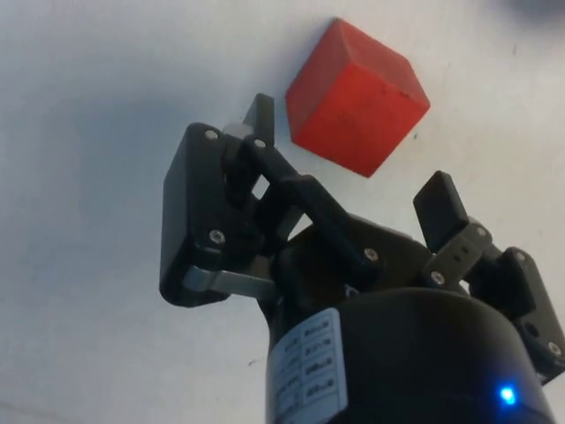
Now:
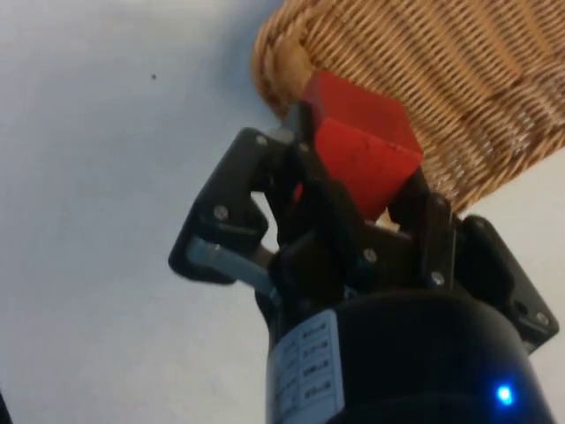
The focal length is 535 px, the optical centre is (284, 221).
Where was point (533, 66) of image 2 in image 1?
out of view
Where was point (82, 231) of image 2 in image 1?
[95, 28]
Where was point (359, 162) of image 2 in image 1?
moved
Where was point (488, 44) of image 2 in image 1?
out of view
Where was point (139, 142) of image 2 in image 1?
out of view
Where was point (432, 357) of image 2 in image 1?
on the gripper
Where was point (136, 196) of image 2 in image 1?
out of view
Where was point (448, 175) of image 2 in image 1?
out of view
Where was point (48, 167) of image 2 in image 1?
out of view
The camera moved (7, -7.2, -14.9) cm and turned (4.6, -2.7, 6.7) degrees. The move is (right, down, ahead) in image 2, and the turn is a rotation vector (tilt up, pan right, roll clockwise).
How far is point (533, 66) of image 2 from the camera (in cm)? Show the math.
In image 1: out of view, so can't triangulate
Estimated depth ≈ 37.1 cm
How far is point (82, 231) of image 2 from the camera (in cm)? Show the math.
In image 1: (95, 28)
Lens distortion: small
Corrected for the turn = (95, 28) rotated by (-4.6, 2.7, -6.7) degrees = (109, 99)
Disparity in y = 99 - 231 = -132 px
Pixels from centre = 99 - 221 = -122 px
Depth = (focal length · move down - pixels from centre · move ahead) / disparity = (535 · (-7.2) - (-122) · (-14.9)) / (-132) = (-3852 - 1817.8) / (-132) = -5669.8 / (-132) = 43.0 cm
